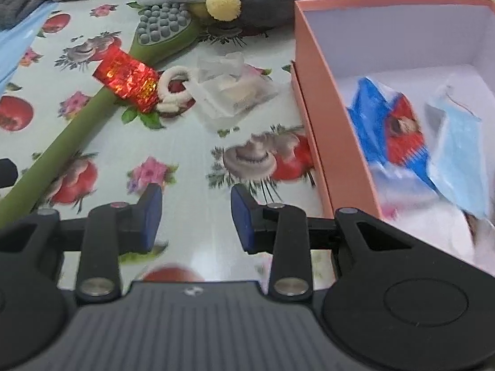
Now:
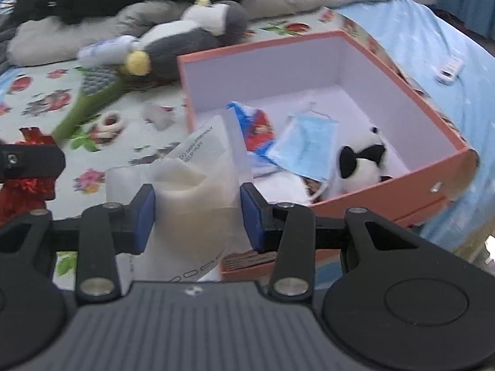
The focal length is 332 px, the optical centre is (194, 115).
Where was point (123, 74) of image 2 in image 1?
[197, 16]
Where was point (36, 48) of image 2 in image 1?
out of view
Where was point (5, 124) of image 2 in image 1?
[31, 78]
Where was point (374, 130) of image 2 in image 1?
out of view
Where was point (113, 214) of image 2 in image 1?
on the gripper
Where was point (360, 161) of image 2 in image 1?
out of view
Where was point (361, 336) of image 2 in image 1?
on the gripper
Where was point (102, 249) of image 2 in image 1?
on the gripper
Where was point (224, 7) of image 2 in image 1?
out of view
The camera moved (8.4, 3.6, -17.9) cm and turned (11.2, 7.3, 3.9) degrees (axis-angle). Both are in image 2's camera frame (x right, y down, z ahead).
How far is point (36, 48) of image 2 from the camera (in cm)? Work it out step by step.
In image 1: out of view, so can't triangulate
Depth ≈ 87.6 cm
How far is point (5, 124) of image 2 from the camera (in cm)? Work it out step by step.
In image 1: (31, 78)
Lens distortion: too large to triangulate
Depth ≈ 66.2 cm
